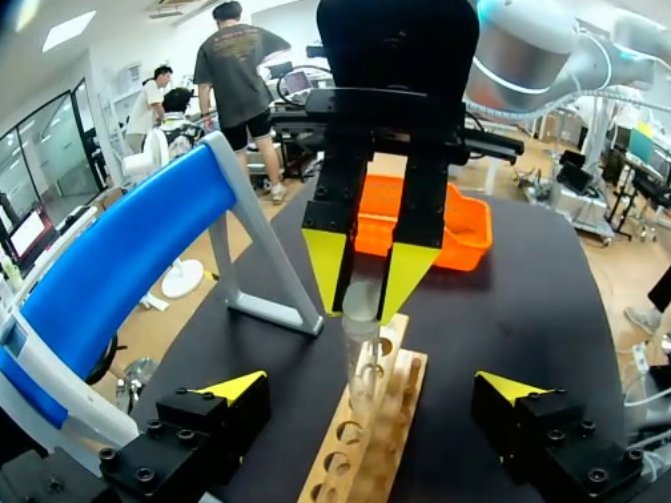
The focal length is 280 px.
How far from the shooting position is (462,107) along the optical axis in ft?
0.397

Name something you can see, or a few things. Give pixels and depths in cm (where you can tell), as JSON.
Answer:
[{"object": "rack", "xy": [356, 461], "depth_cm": 17.7}, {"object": "test tube", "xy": [362, 341], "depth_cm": 12.9}, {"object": "blue panel", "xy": [117, 261]}]

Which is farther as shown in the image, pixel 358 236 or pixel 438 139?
pixel 358 236

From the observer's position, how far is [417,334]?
1.174 feet

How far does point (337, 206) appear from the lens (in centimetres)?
12.3

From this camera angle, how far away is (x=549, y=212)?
555 millimetres

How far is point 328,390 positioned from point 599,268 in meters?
2.067

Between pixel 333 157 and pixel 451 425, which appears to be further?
pixel 451 425

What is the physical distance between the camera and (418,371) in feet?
0.992

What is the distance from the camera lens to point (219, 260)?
0.362m

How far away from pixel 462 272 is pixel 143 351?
5.630 feet

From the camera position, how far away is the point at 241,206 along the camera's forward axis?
27.2 cm

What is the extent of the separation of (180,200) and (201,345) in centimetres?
25.9

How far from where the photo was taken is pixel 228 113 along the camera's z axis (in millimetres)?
1605

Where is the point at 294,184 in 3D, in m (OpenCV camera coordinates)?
(-0.377, -0.615, 2.525)

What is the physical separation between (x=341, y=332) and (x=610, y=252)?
2.331 metres

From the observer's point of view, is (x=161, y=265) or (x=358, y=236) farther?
(x=358, y=236)

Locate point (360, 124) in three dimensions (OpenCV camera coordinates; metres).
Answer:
(0.011, -0.064, 0.131)
